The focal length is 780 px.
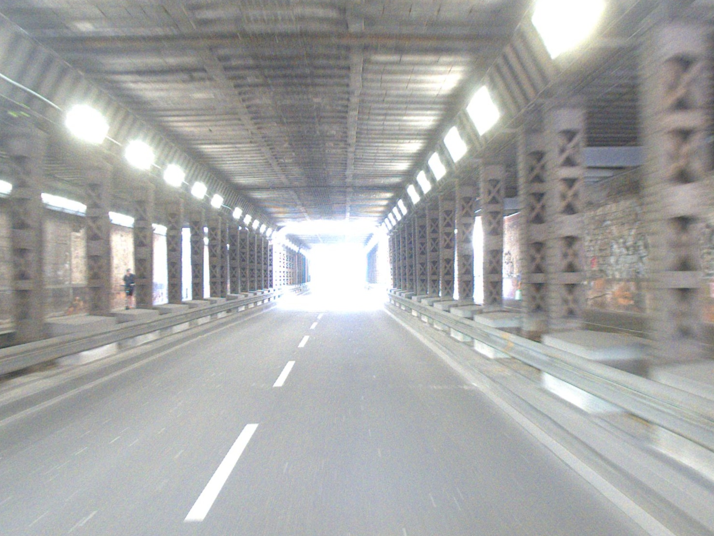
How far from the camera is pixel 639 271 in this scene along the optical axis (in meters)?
23.9

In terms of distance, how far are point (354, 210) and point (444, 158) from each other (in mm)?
21003

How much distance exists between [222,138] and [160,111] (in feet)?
10.9

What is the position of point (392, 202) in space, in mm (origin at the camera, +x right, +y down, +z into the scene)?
(1668, -2879, 35952)

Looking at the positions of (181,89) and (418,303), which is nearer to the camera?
(181,89)

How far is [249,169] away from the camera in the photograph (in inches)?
967

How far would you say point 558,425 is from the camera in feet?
24.9

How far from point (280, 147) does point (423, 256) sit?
9961 mm

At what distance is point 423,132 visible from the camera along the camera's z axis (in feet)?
60.0

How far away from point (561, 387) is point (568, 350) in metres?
0.53

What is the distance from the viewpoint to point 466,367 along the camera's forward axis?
13.2 m

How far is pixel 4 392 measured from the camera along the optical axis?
9.90 metres

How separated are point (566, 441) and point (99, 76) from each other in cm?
964

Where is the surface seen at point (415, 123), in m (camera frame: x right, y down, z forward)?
(1.31, -3.09, 17.48)

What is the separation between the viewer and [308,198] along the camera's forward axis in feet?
113

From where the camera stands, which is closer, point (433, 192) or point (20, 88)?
point (20, 88)

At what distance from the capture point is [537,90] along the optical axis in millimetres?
11479

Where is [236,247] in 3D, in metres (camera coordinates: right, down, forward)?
(-5.26, -0.86, 34.12)

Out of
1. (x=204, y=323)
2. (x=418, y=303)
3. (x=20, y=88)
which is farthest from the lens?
(x=418, y=303)

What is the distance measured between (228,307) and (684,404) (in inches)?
939

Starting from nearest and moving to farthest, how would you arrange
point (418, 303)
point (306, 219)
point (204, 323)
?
point (204, 323) < point (418, 303) < point (306, 219)

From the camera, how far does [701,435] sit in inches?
205

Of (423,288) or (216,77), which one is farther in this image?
(423,288)
